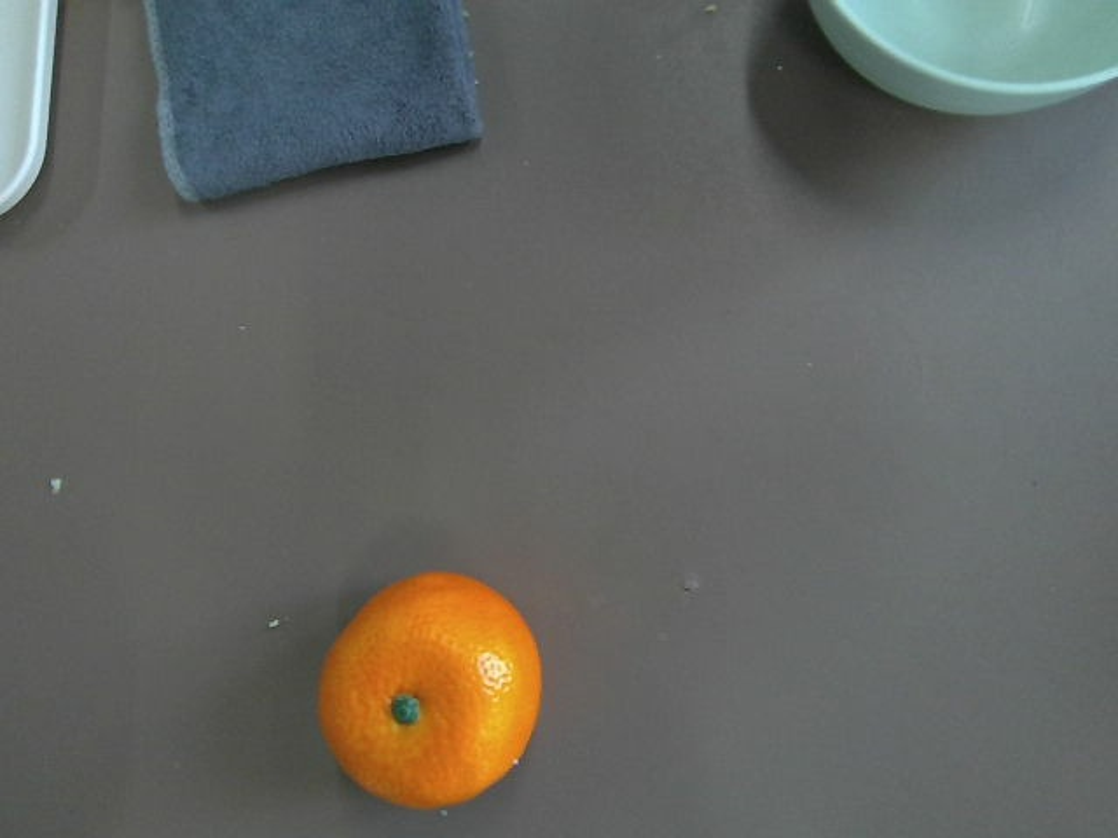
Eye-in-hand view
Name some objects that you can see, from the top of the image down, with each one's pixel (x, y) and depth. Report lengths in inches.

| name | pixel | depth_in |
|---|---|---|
| white plastic tray | [27, 27] | 13.3 |
| mint green bowl | [958, 56] | 11.4 |
| blue cloth | [254, 93] | 12.4 |

